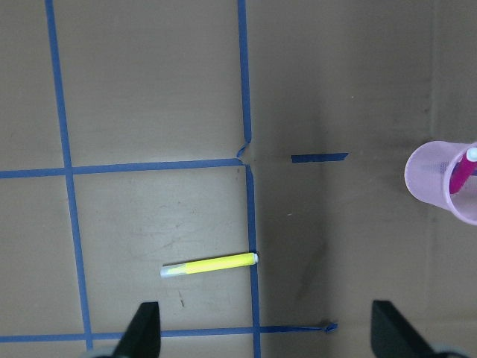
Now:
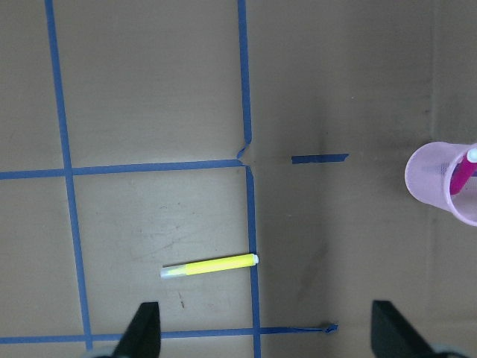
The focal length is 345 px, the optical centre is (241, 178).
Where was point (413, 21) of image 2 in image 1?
[412, 20]
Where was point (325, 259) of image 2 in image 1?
[325, 258]
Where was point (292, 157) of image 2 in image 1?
[292, 156]
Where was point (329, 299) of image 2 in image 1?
[329, 298]
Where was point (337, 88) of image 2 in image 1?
[337, 87]
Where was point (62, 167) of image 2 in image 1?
[62, 166]
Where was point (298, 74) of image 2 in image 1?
[298, 74]
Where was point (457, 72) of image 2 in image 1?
[456, 72]
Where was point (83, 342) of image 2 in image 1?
[84, 341]
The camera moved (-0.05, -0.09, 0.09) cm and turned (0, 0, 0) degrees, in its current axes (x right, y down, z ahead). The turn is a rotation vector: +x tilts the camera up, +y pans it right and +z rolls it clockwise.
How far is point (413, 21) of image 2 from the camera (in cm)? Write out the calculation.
In image 1: (412, 20)
Lens distortion: small
With the camera's turn undone = (412, 20) rotated by (0, 0, 0) degrees = (412, 20)
Parallax in x = 412 - 413 = -1 px, too small to triangulate
Estimated depth ≈ 42.8 cm
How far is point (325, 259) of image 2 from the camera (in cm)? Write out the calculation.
In image 1: (325, 258)
Lens distortion: small
With the camera's turn undone = (325, 258) rotated by (0, 0, 0) degrees = (325, 258)
Parallax in y = 258 - 259 = -1 px, too small to triangulate
Estimated depth ≈ 47.2 cm
